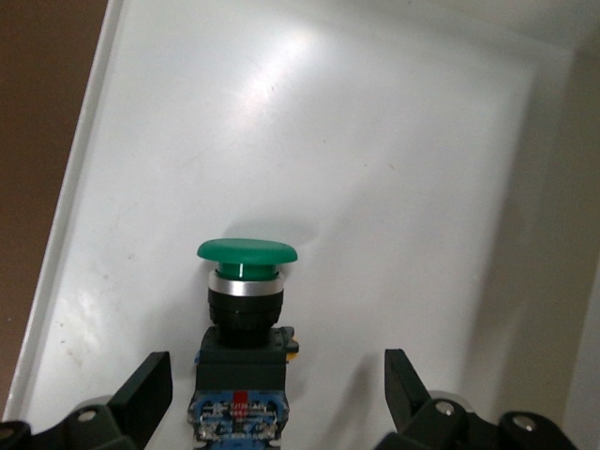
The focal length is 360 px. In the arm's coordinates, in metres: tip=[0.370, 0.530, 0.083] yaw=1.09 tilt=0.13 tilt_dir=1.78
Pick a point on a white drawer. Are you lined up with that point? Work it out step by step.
White drawer: pixel (402, 169)
Where the gripper would land: (278, 358)
Offset right in the picture ≈ 0.060 m
Offset up in the picture ≈ 0.086 m
Picture right, in the arm's axes = (cos(yaw), sin(yaw)) = (cos(1.09), sin(1.09)) = (0.462, 0.887)
Picture up, in the arm's axes = (-sin(yaw), cos(yaw)) = (-0.887, 0.462)
Move = offset right × picture right + offset up × picture up = 0.060 × (0.462, 0.887) + 0.086 × (-0.887, 0.462) = (-0.049, 0.093) m
Goal = tip + move = (0.370, 0.530) + (-0.049, 0.093) = (0.321, 0.623) m
Distance to move = √((-0.049)² + 0.093²) = 0.105 m
Lined up (within 0.02 m)? 0.105 ≥ 0.02, so no
